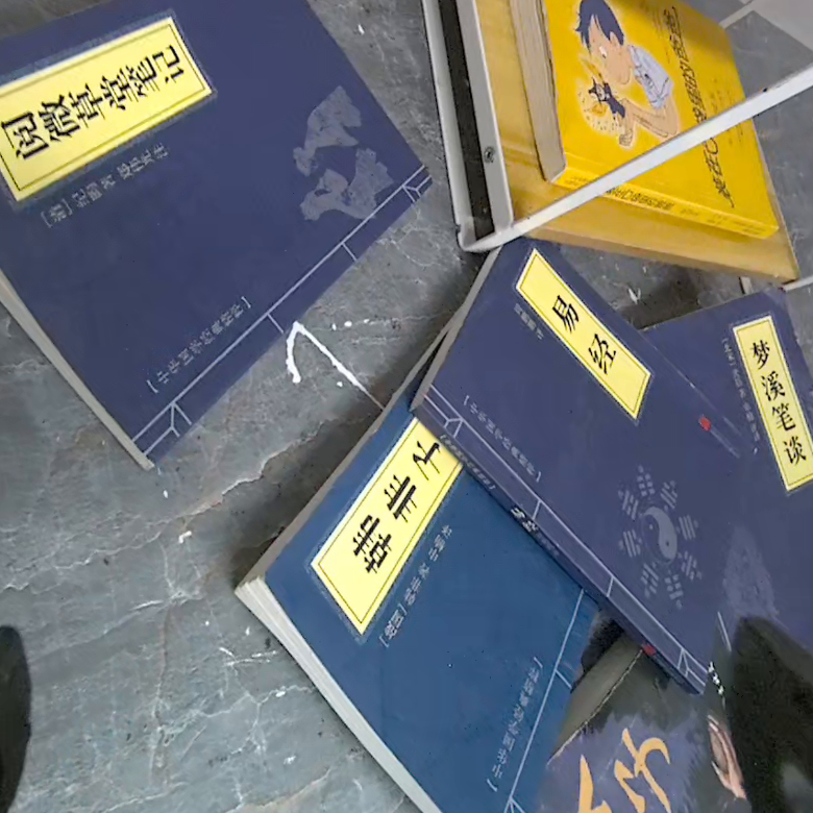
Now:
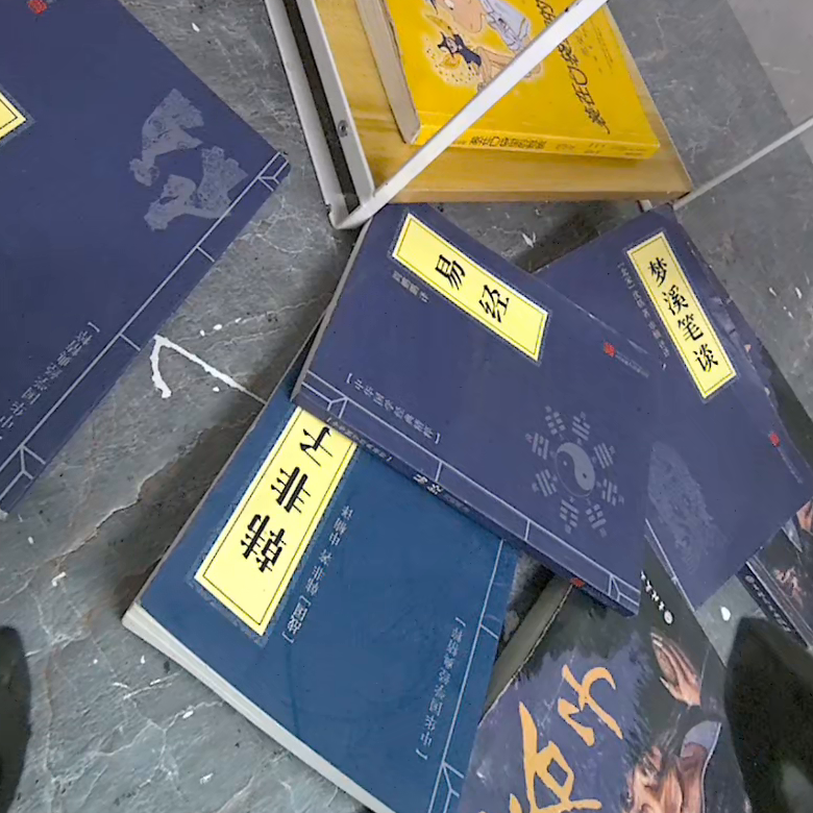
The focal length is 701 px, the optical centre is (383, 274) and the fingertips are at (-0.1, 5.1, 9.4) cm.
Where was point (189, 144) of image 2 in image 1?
[346, 142]
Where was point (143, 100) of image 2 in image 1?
[311, 92]
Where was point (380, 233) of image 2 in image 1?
[507, 264]
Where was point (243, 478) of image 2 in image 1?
[360, 477]
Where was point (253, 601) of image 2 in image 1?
[358, 599]
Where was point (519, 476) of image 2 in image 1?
[608, 531]
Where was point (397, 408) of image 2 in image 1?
[505, 438]
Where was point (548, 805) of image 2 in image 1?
out of view
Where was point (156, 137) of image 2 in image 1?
[319, 129]
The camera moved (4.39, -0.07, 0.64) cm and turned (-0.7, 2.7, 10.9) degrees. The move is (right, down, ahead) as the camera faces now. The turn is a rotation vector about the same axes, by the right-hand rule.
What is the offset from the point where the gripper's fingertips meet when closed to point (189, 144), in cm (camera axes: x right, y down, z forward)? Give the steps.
Match in image 1: (346, 142)
Lens distortion: small
Corrected for the turn = (346, 142) rotated by (0.7, -2.7, -10.9) degrees = (288, 145)
Disparity in x = 288 - 189 = 99 px
Pixels from centre = 288 - 383 = -95 px
Depth = (focal length * move right - pixels from centre * move ahead) / disparity = (701 * 4.39 - (-95) * 0.64) / 99 = (3077.39 - (-60.8)) / 99 = 3138.19 / 99 = 31.7 cm
Right of the camera ~ -8.8 cm
Down from the camera ~ -5.5 cm
From the fingertips = (right, down, depth) - fingertips = (-8.8, -5.5, 31.7) - (-0.1, 5.1, 9.4) = (-8.7, -10.6, 22.3) cm
Between the fingers? no
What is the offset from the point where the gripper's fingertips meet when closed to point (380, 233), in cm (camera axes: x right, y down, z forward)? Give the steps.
Match in image 1: (507, 264)
Lens distortion: small
Corrected for the turn = (507, 264) rotated by (0.7, -2.7, -10.9) degrees = (469, 236)
Disparity in x = 469 - 380 = 89 px
Pixels from centre = 469 - 383 = 86 px
Depth = (focal length * move right - pixels from centre * move ahead) / disparity = (701 * 4.39 - 86 * 0.64) / 89 = (3077.39 - 55.04) / 89 = 3022.35 / 89 = 34.0 cm
Right of the camera ~ -0.1 cm
Down from the camera ~ -1.8 cm
From the fingertips = (right, down, depth) - fingertips = (-0.1, -1.8, 34.0) - (-0.1, 5.1, 9.4) = (0.0, -6.9, 24.6) cm
Between the fingers? no
